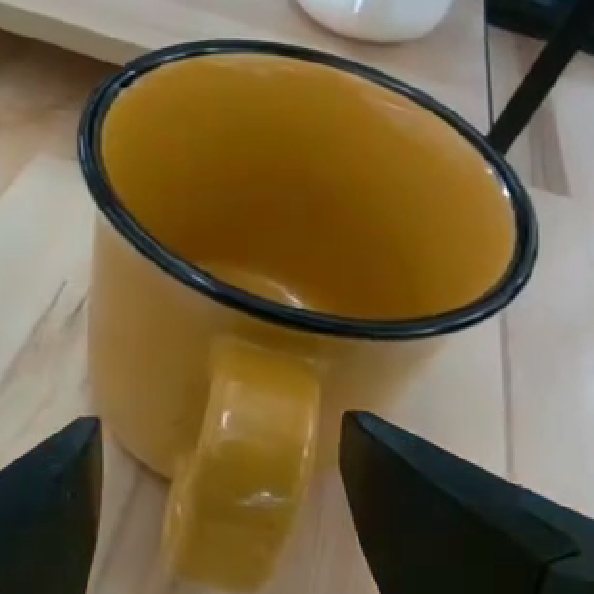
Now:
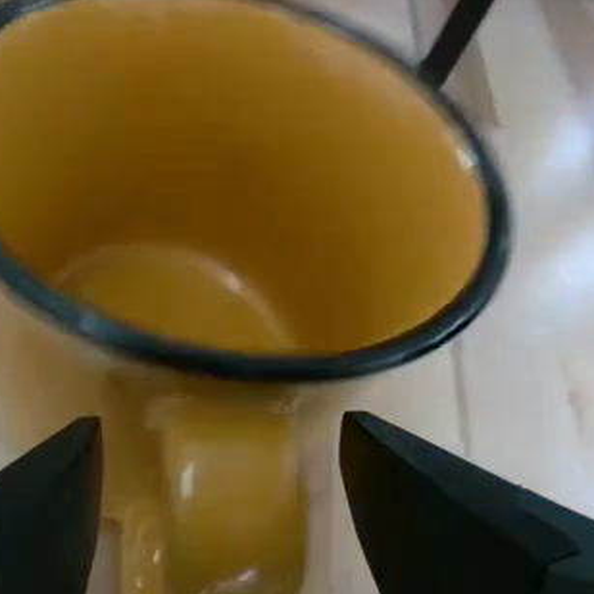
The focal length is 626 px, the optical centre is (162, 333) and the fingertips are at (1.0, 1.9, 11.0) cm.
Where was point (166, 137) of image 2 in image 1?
[261, 169]
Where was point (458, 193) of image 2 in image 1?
[495, 212]
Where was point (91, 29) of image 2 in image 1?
[213, 78]
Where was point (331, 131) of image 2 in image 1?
[398, 173]
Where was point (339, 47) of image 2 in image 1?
[403, 103]
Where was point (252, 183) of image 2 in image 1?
[330, 214]
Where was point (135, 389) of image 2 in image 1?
[202, 324]
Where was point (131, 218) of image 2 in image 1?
[226, 234]
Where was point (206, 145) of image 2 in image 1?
[294, 178]
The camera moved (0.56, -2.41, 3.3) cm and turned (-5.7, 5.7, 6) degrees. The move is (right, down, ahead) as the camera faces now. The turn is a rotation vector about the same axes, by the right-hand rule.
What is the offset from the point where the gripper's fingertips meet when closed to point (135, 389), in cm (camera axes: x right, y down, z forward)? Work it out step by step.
Match in image 1: (202, 324)
Lens distortion: small
Corrected for the turn = (202, 324) rotated by (5.7, -5.7, -6) degrees = (135, 261)
Parallax in y = 261 - 389 = -128 px
Pixels from centre = 261 - 333 = -72 px
Depth = (focal length * move down - pixels from centre * move ahead) / parallax = (626 * (-2.41) - (-72) * 3.3) / (-128) = (-1508.66 - (-237.6)) / (-128) = -1271.06 / (-128) = 9.9 cm
Right of the camera = (x - centre x) * depth / focal length = (135 - 162) * 9.9 / 626 = -0.4 cm
Down from the camera = (y - centre y) * depth / focal length = (389 - 333) * 9.9 / 626 = 0.9 cm
From the fingertips = (right, down, depth) - fingertips = (-0.4, 0.9, 9.9) - (1.0, 1.9, 11.0) = (-1.4, -1.0, -1.1) cm
Would closing now pinch that exact spot? maybe
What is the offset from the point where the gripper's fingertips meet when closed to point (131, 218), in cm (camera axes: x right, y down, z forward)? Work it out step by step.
Match in image 1: (226, 234)
Lens distortion: small
Corrected for the turn = (226, 234) rotated by (5.7, -5.7, -6) degrees = (150, 167)
Parallax in y = 167 - 218 = -51 px
Pixels from centre = 167 - 333 = -166 px
Depth = (focal length * move down - pixels from centre * move ahead) / parallax = (626 * (-2.41) - (-166) * 3.3) / (-51) = (-1508.66 - (-547.8)) / (-51) = -960.86 / (-51) = 18.8 cm
Right of the camera = (x - centre x) * depth / focal length = (131 - 162) * 18.8 / 626 = -0.9 cm
Down from the camera = (y - centre y) * depth / focal length = (218 - 333) * 18.8 / 626 = -3.5 cm
From the fingertips = (right, down, depth) - fingertips = (-0.9, -3.5, 18.8) - (1.0, 1.9, 11.0) = (-1.9, -5.4, 7.8) cm
Would closing now pinch that exact spot? no
